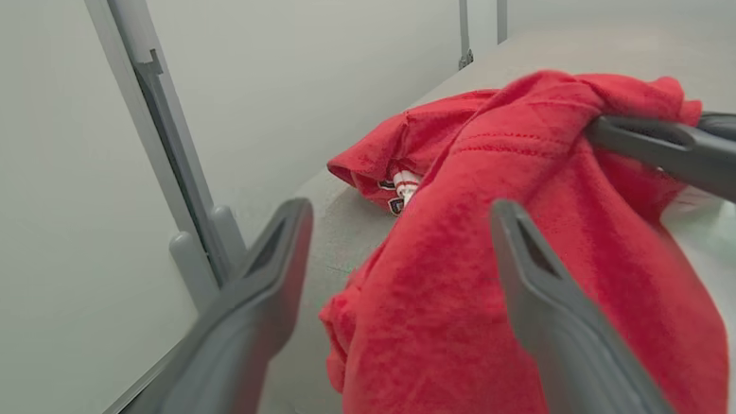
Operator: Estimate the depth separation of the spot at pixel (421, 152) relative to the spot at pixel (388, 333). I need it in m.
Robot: The spot at pixel (421, 152) is farther by 0.264 m.
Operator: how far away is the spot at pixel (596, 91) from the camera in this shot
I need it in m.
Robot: It's about 0.139 m away.
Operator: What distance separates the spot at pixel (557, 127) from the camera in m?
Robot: Its depth is about 0.138 m.
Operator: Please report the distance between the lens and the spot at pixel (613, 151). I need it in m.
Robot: I'd estimate 0.140 m.
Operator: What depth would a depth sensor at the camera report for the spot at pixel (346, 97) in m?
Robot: The spot at pixel (346, 97) sits about 1.013 m away.
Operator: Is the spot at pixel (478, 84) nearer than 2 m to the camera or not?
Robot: yes
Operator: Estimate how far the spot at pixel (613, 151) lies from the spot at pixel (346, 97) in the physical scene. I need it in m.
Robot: Somewhere around 0.909 m.
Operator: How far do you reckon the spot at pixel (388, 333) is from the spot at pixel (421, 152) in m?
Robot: Estimated: 0.280 m.
